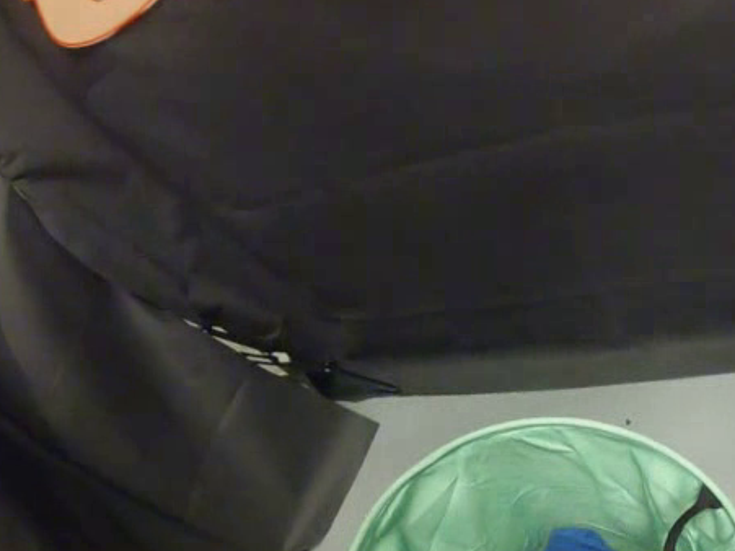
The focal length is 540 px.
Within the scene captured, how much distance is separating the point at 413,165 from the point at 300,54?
24.3 cm

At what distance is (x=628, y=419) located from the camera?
37.45 inches

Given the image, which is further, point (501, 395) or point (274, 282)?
point (501, 395)

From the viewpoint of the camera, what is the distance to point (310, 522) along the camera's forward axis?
116.7 centimetres

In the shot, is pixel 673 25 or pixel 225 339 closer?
pixel 673 25

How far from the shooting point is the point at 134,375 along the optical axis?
34.37 inches

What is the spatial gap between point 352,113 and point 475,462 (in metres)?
0.518

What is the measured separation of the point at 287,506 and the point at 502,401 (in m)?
0.591

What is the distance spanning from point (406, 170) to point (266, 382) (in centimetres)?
63.4

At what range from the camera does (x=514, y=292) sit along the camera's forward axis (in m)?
0.875

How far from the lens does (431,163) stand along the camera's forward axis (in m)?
0.715

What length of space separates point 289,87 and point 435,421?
36.76 inches

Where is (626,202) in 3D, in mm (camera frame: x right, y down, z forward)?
(354, -130, 677)

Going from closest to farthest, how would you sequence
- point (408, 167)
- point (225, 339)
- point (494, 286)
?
1. point (408, 167)
2. point (494, 286)
3. point (225, 339)

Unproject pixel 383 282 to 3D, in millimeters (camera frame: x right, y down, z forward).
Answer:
(29, 15, 929)

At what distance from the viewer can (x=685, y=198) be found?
25.12 inches

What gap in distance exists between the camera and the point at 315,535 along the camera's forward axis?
1.174 m

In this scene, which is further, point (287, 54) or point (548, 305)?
point (548, 305)

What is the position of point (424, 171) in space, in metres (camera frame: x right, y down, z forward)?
(0.071, -0.164, 0.728)

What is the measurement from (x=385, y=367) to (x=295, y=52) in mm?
793

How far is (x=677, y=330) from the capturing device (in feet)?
2.760

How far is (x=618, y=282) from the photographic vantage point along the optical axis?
0.796 meters

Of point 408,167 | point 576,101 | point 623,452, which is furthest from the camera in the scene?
point 408,167
